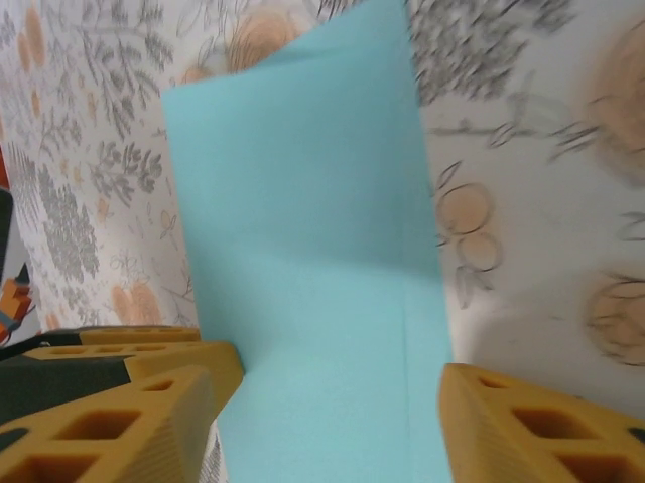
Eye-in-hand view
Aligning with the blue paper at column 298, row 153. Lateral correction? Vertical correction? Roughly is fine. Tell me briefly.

1 cm left and 4 cm up, roughly.

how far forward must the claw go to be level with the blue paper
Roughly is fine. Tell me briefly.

Something like 5 cm.

